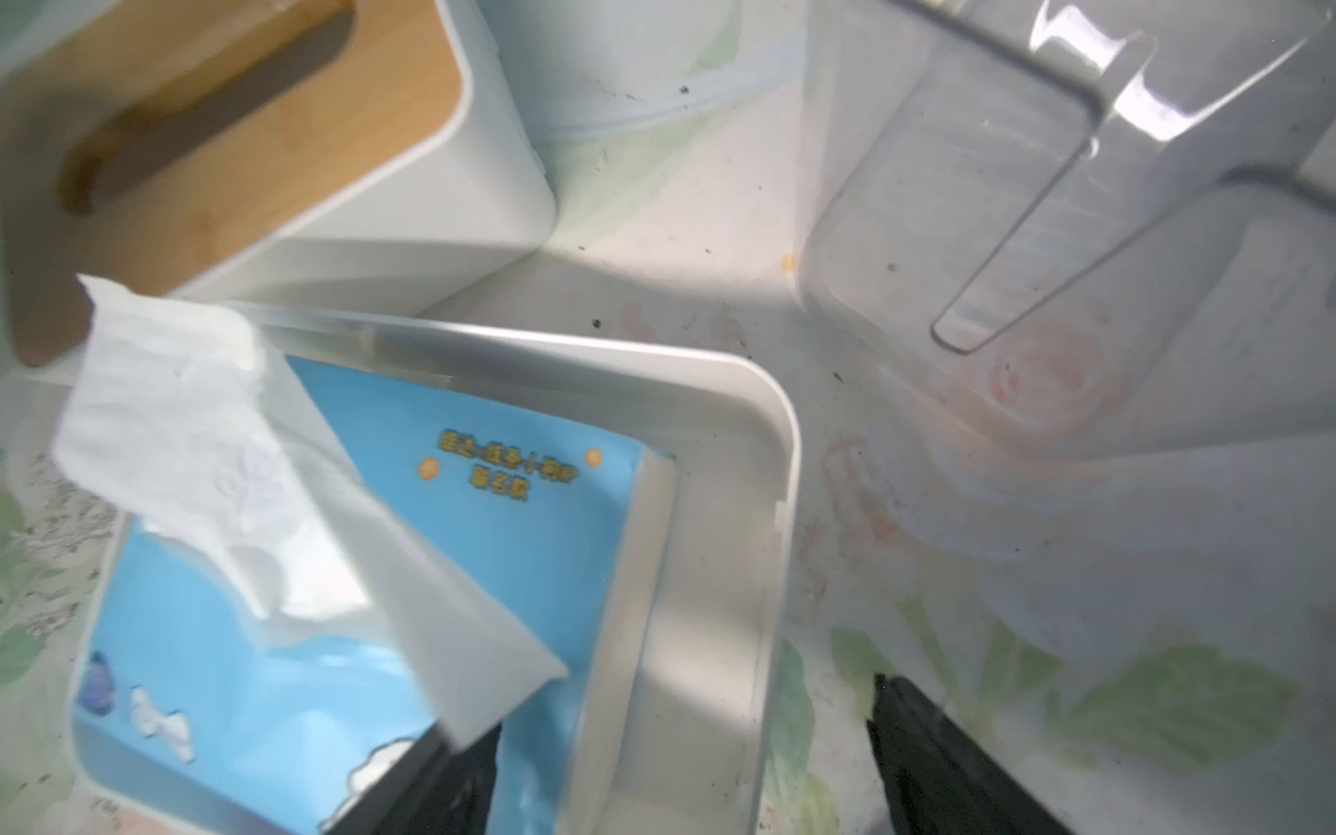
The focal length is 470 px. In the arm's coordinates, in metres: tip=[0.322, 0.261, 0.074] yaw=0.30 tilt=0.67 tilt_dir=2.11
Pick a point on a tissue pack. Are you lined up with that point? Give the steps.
Tissue pack: pixel (243, 735)
Spot straight below the gripper: (710, 632)
Error right in the picture ≈ -0.102 m
Error up in the picture ≈ -0.014 m
Picture right, in the arm's axes = (cos(yaw), sin(yaw)) = (cos(0.30), sin(0.30)) = (0.955, 0.296)
Picture up, in the arm's axes = (-sin(yaw), cos(yaw)) = (-0.296, 0.955)
Move = error right * picture right + error up * picture up = -0.102 * (0.955, 0.296) + (-0.014) * (-0.296, 0.955) = (-0.093, -0.044) m
Goal = tip + move = (0.322, 0.261) + (-0.093, -0.044) = (0.229, 0.217) m
Distance to move = sqrt((-0.093)^2 + (-0.044)^2) = 0.103 m
Lined up (within 0.02 m)? 0.103 >= 0.02, so no
